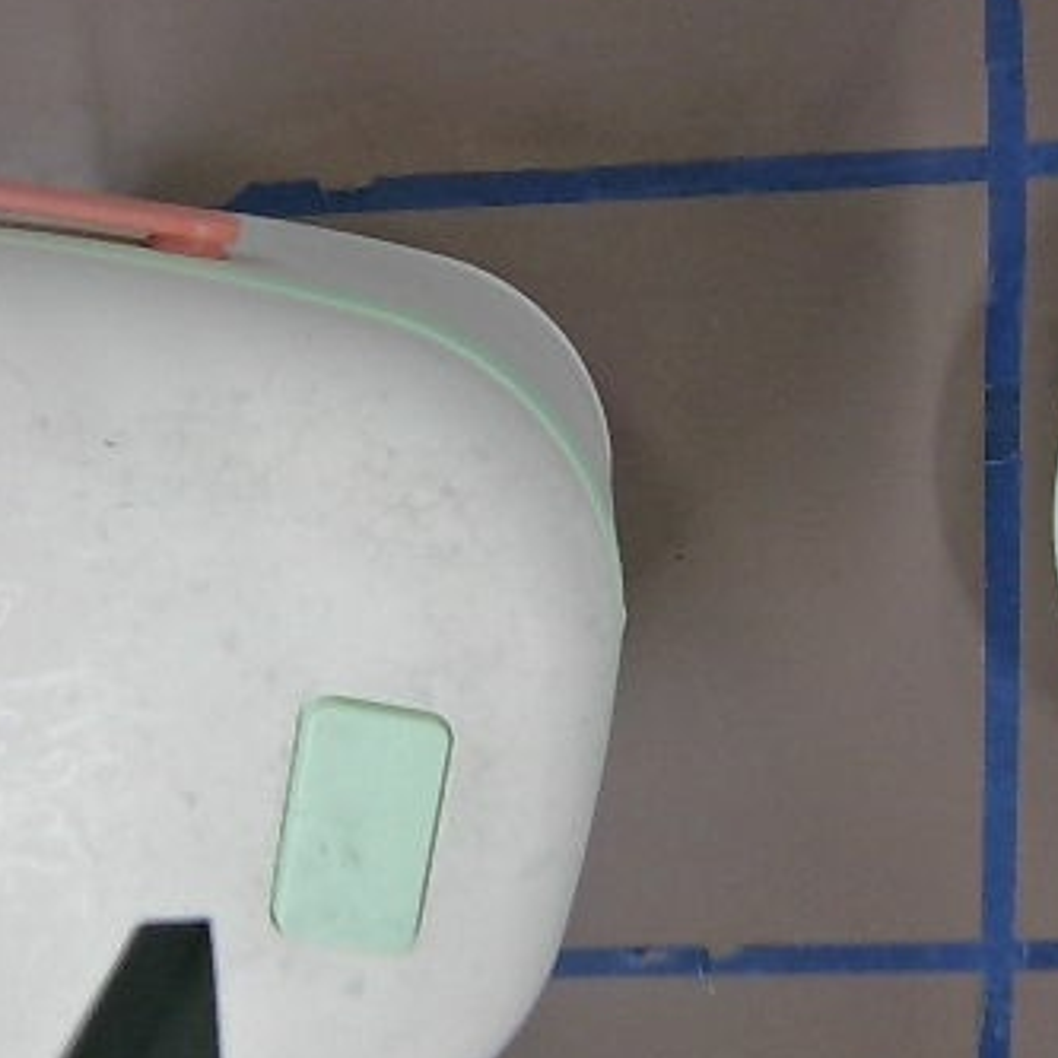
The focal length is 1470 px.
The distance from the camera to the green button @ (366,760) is twenty-five centimetres.
